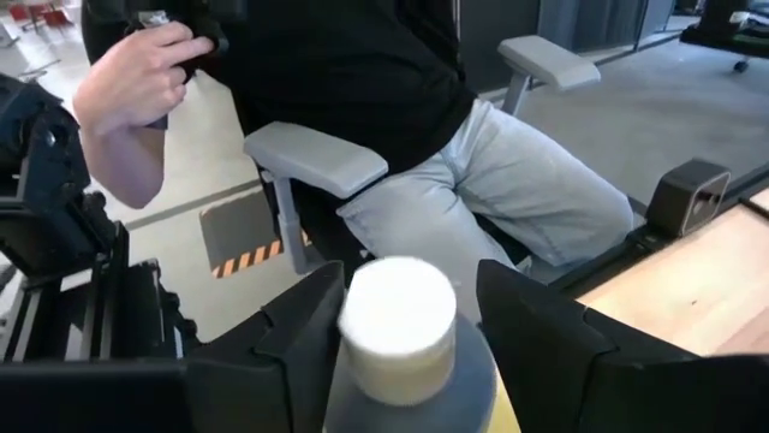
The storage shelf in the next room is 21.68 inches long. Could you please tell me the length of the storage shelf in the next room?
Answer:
21.68 inches
Which side of the fingers is the white-capped bottle @ x=403, y=337 on, and how far over in centimetres? Reply in plain English.
Answer:
Something like 0.6 cm to the left.
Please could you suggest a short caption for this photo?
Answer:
Gripper around a white-capped object
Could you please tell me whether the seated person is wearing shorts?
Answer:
No, they're wearing long trousers.
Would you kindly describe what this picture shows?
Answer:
A black gripper is positioned around an object with a white, cylindrical top, while a person in a black top and light jeans sits behind it in a chair with grey armrests.
